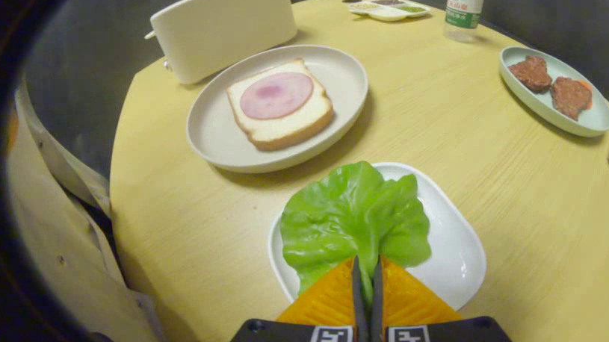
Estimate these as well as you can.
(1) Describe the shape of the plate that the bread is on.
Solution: The plate under the bread is round.
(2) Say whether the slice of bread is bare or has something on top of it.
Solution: The slice of bread has a round pink slice on top of it.
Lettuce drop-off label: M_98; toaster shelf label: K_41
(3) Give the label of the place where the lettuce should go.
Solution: The lettuce should go to the place labelled M_98.
(4) Which is at less depth: the pale toaster at [223, 26] or the round wooden table at [455, 112]?
Solution: round wooden table
(5) Can you measure the round wooden table at [455, 112] to the white tray at [459, 246] (mm)? Digits only.
Solution: 179
(6) Quick one: how much further out is the white tray at [459, 246] than point [415, 296] (mm)? Digits only.
Solution: 68
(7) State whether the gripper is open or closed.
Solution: Closed on a leaf stem
(8) In the actual world, the round plate at [216, 134] is how far from the pale toaster at [223, 26] (mm)? Digits only.
Solution: 198
